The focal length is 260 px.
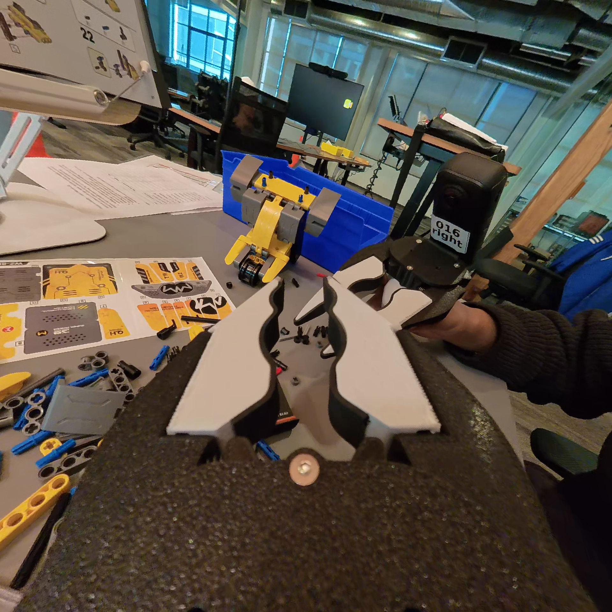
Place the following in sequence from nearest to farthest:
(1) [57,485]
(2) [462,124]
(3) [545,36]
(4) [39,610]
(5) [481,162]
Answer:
(4) [39,610], (1) [57,485], (5) [481,162], (2) [462,124], (3) [545,36]

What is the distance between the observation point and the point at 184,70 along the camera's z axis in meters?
4.674

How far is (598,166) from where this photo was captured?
4052 mm

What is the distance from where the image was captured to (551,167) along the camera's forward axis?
4142 mm

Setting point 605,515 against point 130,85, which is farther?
point 130,85

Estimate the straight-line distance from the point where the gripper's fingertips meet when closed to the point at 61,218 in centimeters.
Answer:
34.1

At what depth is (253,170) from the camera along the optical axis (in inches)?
12.09

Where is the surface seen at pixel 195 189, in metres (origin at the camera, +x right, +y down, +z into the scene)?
(-0.232, -0.245, 0.540)

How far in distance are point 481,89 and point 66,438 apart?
23.258ft

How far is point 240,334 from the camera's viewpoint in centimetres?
9.3

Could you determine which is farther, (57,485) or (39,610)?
(57,485)

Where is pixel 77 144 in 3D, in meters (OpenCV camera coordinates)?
(-2.387, -1.693, 2.688)

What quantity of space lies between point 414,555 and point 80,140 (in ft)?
13.543

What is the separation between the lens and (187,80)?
4.623m

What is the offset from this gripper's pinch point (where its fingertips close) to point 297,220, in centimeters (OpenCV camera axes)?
(-1.0, -8.2, 13.7)

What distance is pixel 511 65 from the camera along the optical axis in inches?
158.47

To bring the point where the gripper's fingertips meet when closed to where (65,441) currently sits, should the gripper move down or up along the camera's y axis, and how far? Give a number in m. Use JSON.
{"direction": "down", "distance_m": 0.089}

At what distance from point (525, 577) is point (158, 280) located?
12.42 inches

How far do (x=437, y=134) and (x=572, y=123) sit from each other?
4.674 metres

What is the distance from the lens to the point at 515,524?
0.157ft

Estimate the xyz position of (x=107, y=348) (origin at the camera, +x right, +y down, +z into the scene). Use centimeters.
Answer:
(-15.2, 3.2, 19.7)

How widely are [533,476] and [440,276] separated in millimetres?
322

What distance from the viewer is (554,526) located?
24.2cm

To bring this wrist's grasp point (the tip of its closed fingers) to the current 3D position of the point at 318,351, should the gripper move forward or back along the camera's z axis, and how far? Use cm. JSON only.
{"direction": "forward", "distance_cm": 11.7}

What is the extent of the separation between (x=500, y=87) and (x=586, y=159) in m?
4.224

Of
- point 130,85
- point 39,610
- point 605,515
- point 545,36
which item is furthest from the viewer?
point 545,36

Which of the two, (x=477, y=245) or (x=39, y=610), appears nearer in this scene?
(x=39, y=610)
